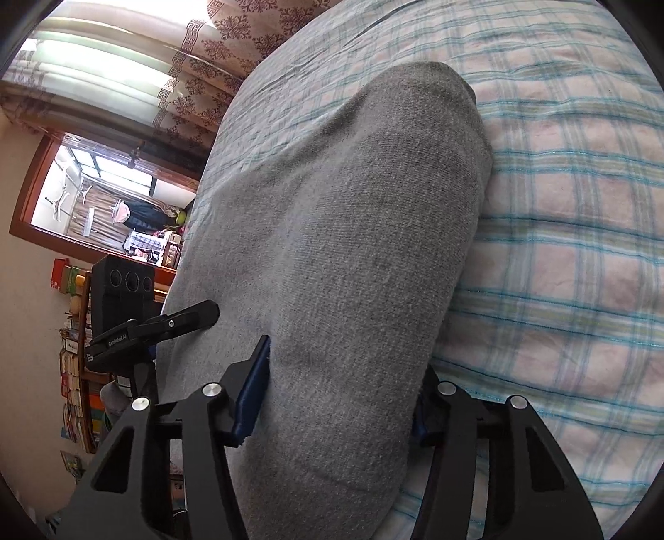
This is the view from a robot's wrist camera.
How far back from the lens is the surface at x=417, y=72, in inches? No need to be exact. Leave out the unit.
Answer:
3
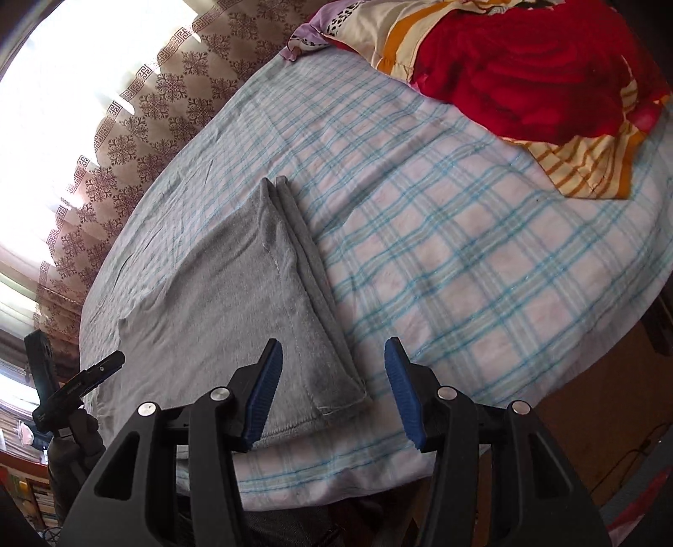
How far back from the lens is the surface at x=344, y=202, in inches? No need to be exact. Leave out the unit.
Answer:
8
